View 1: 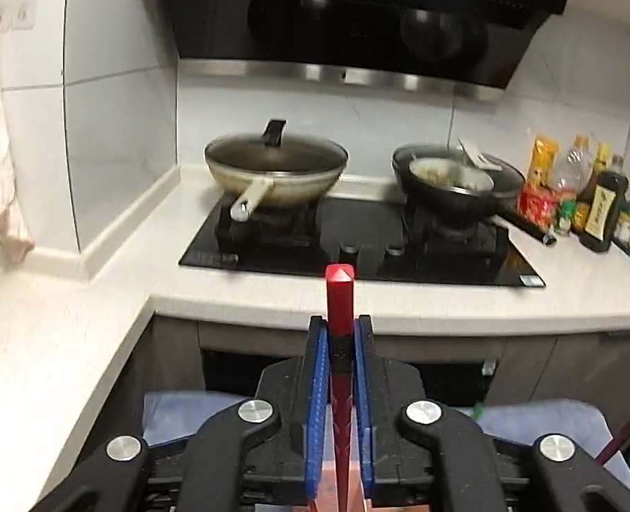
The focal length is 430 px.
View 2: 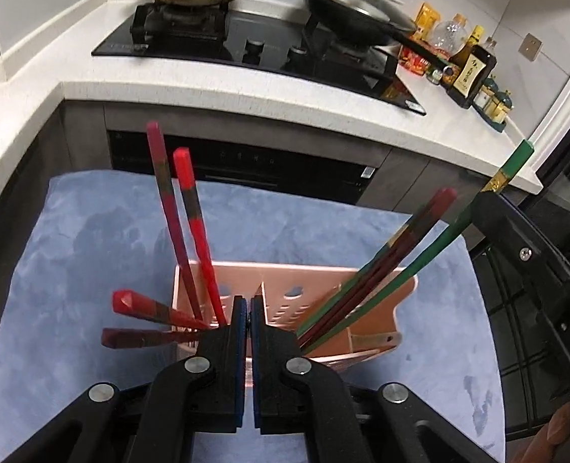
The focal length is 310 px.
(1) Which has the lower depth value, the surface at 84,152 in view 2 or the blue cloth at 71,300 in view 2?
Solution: the blue cloth at 71,300 in view 2
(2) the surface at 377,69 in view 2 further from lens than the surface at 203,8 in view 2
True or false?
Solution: true
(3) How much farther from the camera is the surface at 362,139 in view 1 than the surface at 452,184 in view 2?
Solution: 43.6cm
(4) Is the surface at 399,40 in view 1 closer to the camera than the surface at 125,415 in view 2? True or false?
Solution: false
